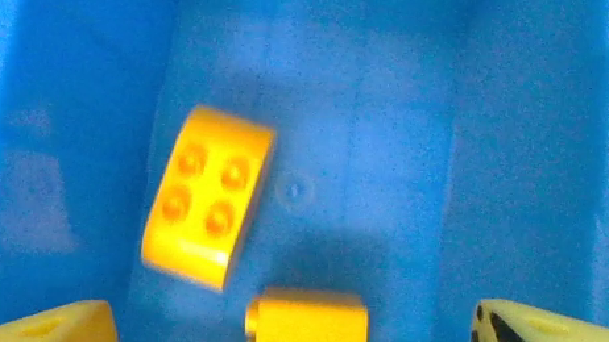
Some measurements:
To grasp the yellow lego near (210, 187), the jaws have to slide left.
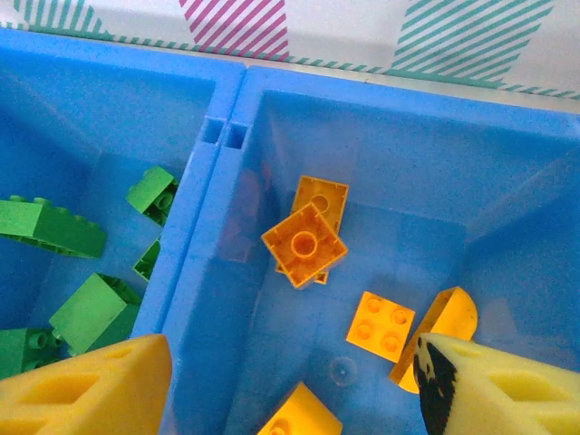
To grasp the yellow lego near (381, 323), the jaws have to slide right.
